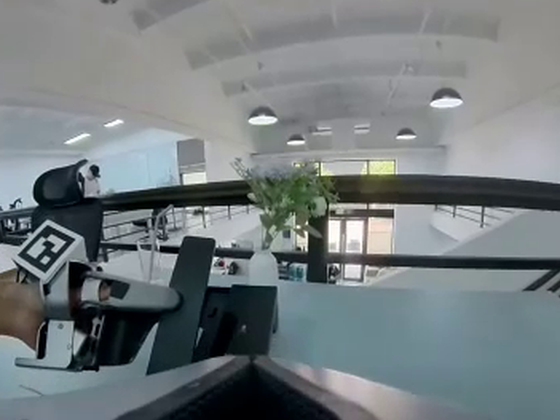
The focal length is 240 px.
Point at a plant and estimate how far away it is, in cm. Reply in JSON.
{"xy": [287, 197], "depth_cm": 43.6}
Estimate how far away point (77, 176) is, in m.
0.712
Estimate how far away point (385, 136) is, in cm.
596.6
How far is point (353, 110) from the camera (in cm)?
568.8
